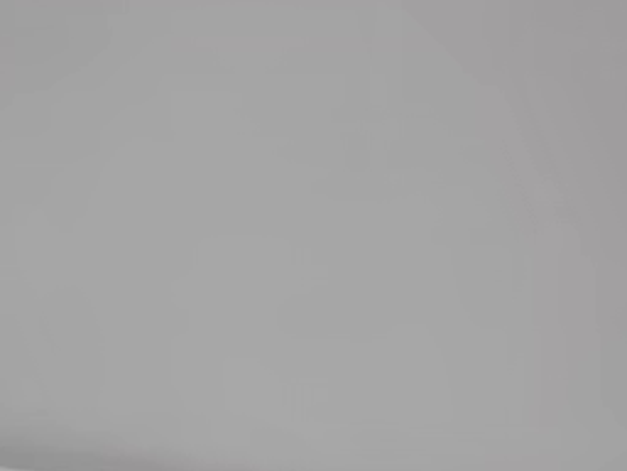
Measured from the camera, the surface at column 309, row 268 is 55.4 centimeters away.
The camera sees the surface at column 238, row 214 at a depth of 54.7 centimeters.
The distance between the lens and the surface at column 564, row 241 is 54.0 centimeters.
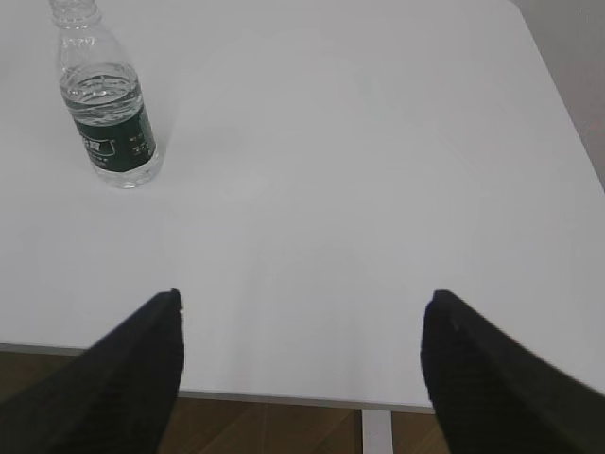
Measured from the camera, the surface at column 80, row 200 is 42.4 centimeters away.
The camera sees the surface at column 65, row 138 at a depth of 46.9 centimeters.
The distance between the lens and the surface at column 412, row 34 is 62.2 centimeters.
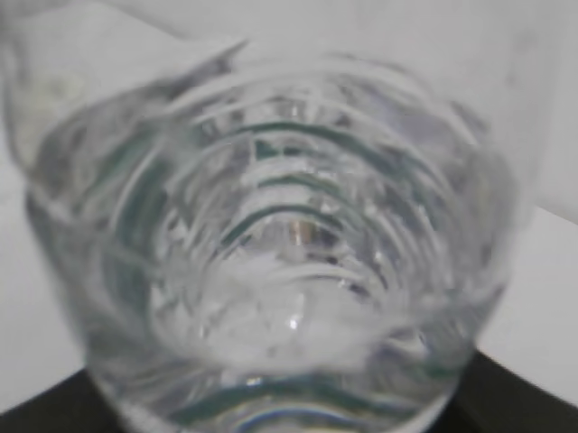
Measured from the camera, the surface at column 42, row 400 is 6.6 centimeters away.
The camera sees the surface at column 554, row 411 at a depth of 6.2 centimeters.
The distance between the lens and the surface at column 559, row 22 is 38.3 centimeters.
